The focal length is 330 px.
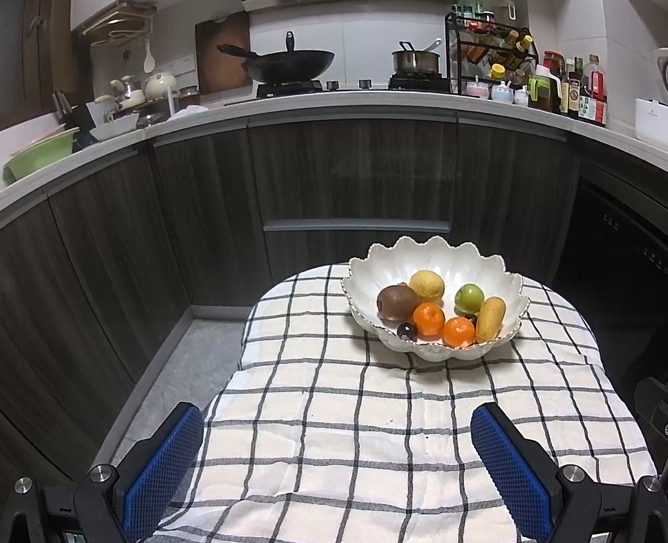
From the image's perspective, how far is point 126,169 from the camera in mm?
841

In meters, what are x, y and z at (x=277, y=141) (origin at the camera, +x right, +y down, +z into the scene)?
(-0.164, -0.383, 0.896)

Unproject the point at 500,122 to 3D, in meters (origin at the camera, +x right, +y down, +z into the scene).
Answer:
(0.464, -0.435, 0.769)

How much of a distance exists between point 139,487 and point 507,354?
47.6 centimetres

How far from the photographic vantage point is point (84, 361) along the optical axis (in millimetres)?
668

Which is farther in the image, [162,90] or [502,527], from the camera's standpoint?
[162,90]

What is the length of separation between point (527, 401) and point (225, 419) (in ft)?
1.262

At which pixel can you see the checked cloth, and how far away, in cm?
(341, 461), 30.0 cm

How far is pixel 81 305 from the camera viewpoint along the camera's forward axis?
2.230 feet

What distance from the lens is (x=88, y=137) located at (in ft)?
2.847

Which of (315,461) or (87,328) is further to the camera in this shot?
(87,328)

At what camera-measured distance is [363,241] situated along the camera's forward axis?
1.026 metres

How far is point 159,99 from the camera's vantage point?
46.42 inches

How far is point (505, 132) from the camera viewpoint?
78.1cm

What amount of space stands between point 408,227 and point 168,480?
0.964 m

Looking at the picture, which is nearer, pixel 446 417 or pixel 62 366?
pixel 446 417

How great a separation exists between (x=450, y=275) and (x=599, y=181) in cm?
58.1

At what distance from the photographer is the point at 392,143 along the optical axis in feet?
2.819
